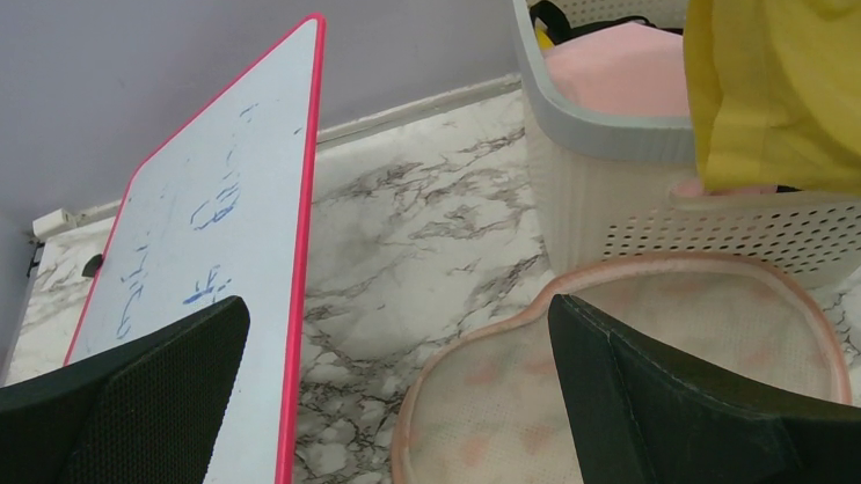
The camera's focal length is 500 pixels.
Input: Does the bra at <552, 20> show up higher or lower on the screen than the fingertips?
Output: Higher
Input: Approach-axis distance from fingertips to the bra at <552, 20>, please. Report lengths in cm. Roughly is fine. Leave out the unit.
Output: 36
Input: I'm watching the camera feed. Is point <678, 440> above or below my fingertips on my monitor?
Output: Below
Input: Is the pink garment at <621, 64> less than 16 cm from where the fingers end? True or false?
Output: False
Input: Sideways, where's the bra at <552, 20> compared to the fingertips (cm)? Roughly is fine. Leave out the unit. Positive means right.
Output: 13
